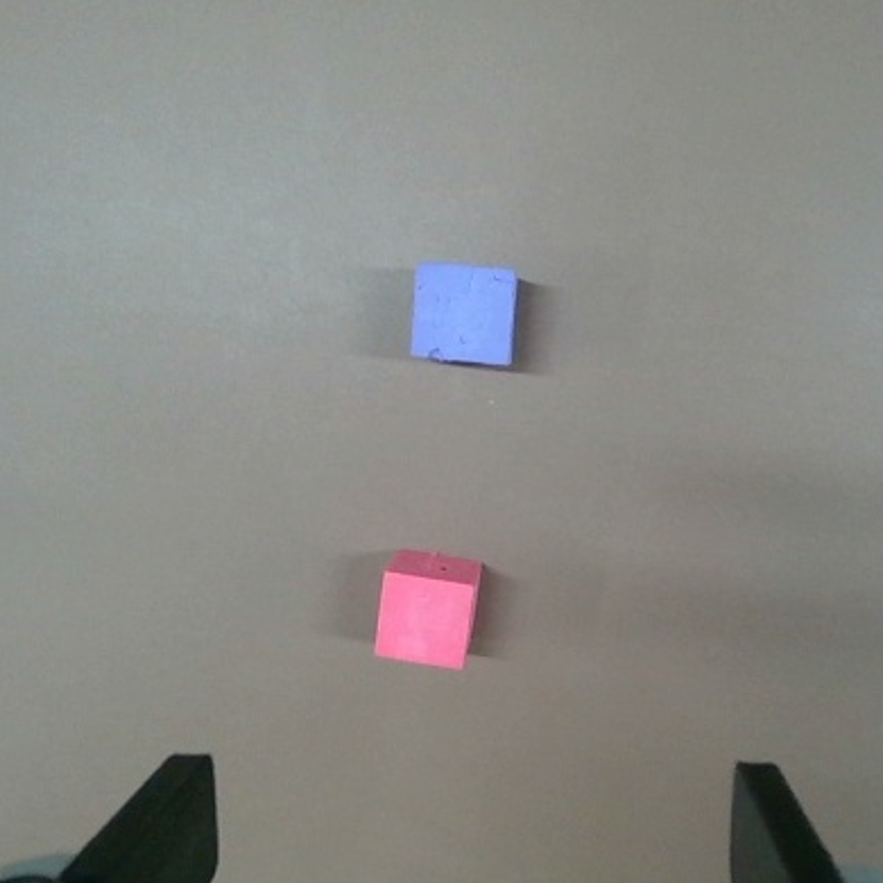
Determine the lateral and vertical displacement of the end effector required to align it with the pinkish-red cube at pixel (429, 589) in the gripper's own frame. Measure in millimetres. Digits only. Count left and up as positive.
[56, -44]
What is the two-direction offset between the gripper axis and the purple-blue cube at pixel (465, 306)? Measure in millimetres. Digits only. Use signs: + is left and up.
[30, 136]
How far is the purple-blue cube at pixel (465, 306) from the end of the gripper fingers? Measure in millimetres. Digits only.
416
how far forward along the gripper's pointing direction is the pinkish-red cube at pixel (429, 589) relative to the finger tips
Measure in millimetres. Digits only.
404
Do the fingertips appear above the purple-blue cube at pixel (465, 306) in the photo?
no
